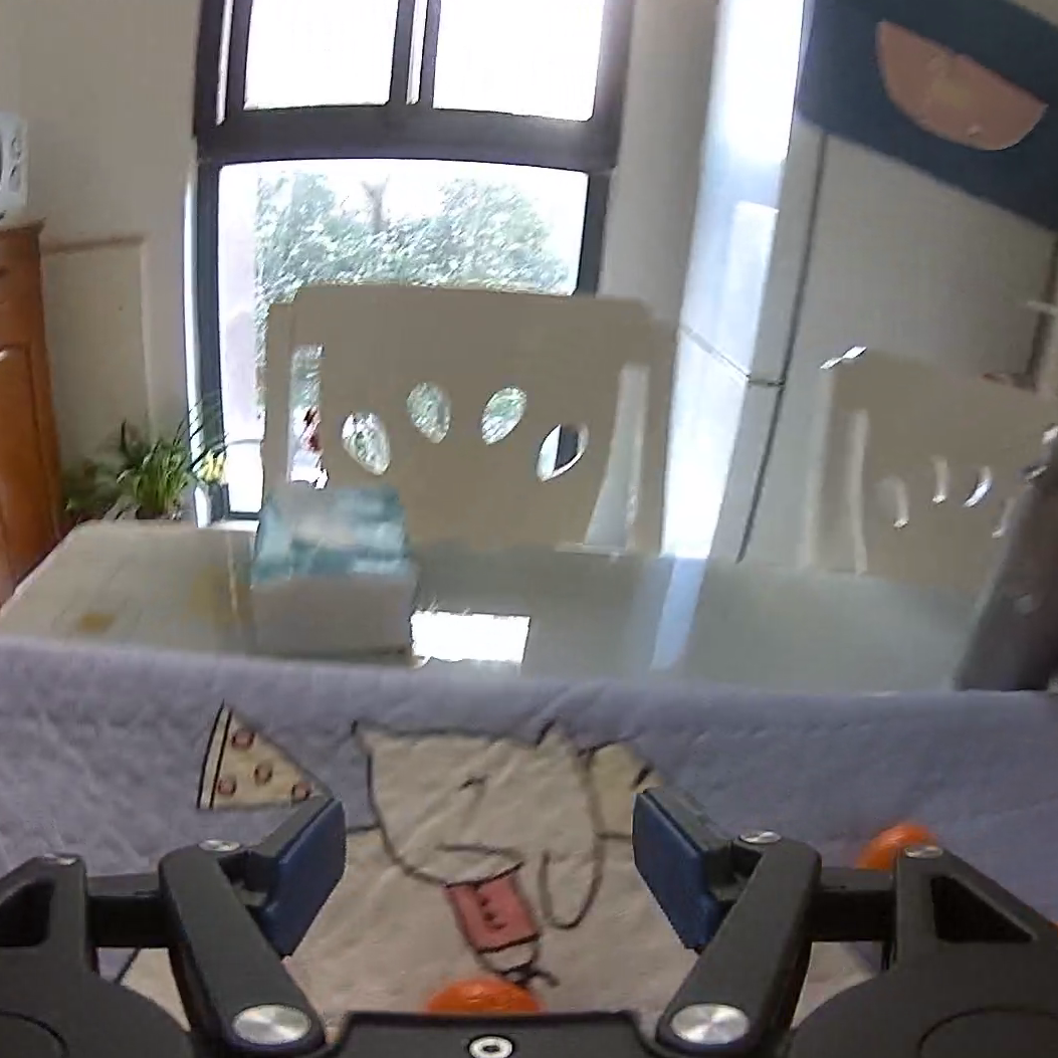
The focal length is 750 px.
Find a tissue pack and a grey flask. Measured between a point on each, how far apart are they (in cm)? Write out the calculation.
Tissue pack: pixel (332, 569), depth ≈ 40.5 cm
Grey flask: pixel (1040, 579), depth ≈ 37.8 cm
Offset in the image plane ≈ 43.2 cm
Depth offset = 40.5 − 37.8 = 2.7 cm
Straight-line distance = √(offset in the image plane² + depth offset²) = √(43.2² + 2.7²) = 43.3 cm
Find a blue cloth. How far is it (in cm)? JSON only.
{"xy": [35, 770], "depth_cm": 27.4}
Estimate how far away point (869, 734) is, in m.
0.345
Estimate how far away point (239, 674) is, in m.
0.335
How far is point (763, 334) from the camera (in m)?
1.038
